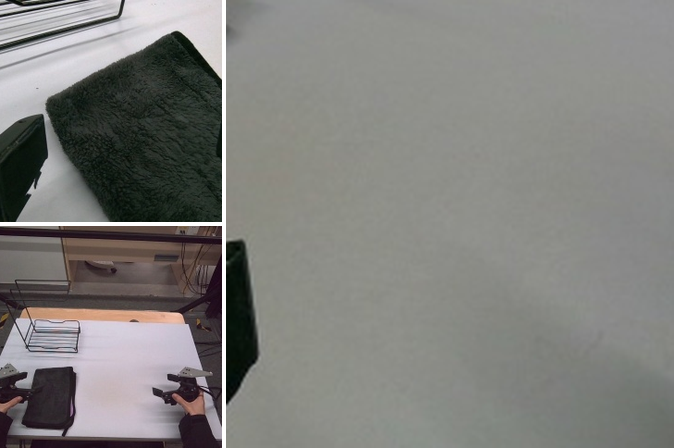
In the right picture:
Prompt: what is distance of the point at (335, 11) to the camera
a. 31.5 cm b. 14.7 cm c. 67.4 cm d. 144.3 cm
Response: a.

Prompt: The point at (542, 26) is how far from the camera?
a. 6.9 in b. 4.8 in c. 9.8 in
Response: c.

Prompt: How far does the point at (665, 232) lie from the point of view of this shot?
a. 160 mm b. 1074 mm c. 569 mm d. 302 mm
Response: a.

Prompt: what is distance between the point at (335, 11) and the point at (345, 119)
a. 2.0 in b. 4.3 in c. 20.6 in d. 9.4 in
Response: b.

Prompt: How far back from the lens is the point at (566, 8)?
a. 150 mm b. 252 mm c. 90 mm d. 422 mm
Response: b.

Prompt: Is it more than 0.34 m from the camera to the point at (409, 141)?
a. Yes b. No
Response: b.

